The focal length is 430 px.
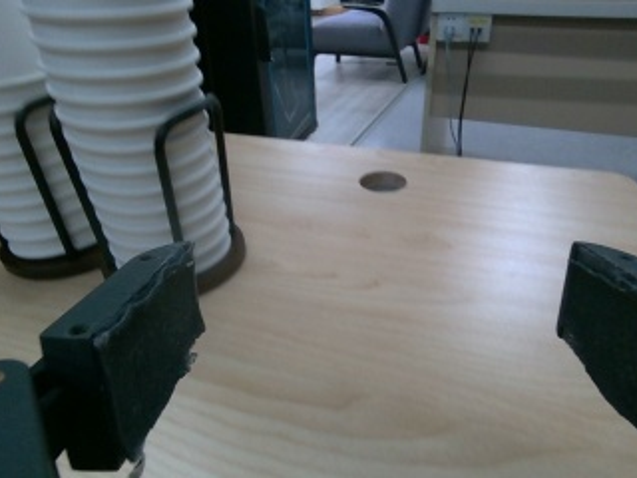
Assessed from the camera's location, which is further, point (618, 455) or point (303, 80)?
point (303, 80)

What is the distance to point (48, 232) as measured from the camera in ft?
1.080

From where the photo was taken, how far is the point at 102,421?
67 millimetres

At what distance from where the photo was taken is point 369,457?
20.7 centimetres

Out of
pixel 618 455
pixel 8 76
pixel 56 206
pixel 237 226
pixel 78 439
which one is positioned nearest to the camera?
pixel 78 439

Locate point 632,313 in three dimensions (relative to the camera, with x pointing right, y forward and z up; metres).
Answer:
(0.053, 0.070, -0.013)

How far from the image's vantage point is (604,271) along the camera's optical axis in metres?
0.078

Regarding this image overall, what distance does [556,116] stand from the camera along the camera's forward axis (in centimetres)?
143.1

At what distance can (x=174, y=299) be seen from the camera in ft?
0.279

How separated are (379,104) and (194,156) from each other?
8.881 ft

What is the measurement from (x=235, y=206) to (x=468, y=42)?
129.6cm

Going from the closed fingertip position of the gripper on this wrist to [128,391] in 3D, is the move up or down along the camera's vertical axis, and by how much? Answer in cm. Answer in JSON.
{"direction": "down", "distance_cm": 1.8}

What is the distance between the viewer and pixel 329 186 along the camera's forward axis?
1.473ft

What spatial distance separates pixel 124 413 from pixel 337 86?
3.348 metres

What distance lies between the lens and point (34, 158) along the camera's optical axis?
11.62 inches

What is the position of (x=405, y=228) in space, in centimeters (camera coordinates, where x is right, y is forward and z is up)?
(7.6, 37.6, 1.0)

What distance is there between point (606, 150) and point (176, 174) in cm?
245.2

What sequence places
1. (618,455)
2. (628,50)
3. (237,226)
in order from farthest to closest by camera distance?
(628,50) > (237,226) > (618,455)

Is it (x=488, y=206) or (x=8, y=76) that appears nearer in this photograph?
(x=8, y=76)

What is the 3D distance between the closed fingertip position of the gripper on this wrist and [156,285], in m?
0.055

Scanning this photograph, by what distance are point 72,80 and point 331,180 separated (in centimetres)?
26.9

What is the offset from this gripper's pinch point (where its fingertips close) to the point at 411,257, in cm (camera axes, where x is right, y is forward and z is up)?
(5.8, 22.7, -0.8)

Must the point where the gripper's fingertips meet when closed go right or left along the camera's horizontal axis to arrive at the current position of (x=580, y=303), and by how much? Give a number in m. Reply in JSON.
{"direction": "right", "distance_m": 0.037}

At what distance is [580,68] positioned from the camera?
1334mm

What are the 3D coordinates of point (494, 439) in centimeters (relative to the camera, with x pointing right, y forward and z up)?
(8.8, 20.9, -10.0)

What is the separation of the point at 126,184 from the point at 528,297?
0.273m

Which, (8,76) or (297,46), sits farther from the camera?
(297,46)
